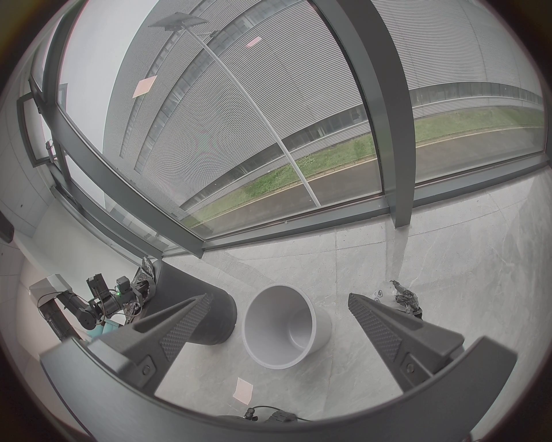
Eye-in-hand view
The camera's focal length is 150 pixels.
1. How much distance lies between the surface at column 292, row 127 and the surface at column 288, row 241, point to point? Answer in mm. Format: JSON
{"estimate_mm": 544}
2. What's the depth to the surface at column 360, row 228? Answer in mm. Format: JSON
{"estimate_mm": 595}
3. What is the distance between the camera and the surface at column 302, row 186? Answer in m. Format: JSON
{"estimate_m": 0.636}
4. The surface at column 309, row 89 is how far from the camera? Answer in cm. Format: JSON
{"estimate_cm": 33.9}
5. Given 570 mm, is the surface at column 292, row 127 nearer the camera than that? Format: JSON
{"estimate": true}
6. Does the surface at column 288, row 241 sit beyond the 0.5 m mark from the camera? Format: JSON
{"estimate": true}
